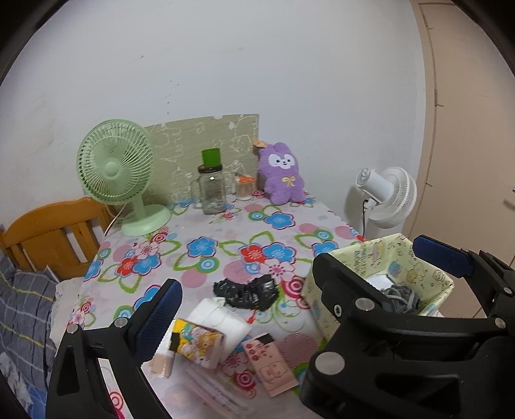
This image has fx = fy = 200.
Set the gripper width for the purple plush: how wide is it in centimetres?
Something like 11.5 cm.
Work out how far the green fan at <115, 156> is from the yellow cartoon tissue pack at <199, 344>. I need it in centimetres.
40.7 cm
